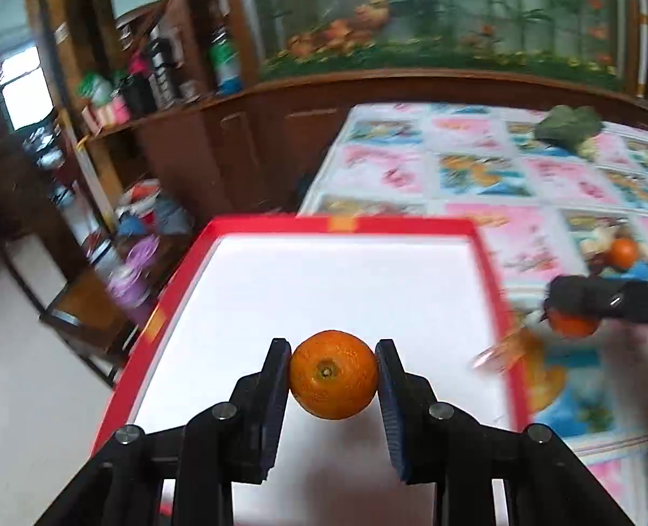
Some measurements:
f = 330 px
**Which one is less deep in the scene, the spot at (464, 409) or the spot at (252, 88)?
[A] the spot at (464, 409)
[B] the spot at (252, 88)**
[A]

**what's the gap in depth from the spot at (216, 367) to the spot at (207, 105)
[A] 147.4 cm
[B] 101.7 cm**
[B]

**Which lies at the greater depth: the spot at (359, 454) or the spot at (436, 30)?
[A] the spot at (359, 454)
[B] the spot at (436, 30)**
[B]

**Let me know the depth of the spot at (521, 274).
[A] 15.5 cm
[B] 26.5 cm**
[B]

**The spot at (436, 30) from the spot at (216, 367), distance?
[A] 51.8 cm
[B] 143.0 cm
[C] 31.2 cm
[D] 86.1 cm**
[B]

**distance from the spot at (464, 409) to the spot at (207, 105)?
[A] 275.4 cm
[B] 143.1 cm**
[B]

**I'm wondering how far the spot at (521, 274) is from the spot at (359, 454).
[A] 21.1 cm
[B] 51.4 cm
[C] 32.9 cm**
[A]

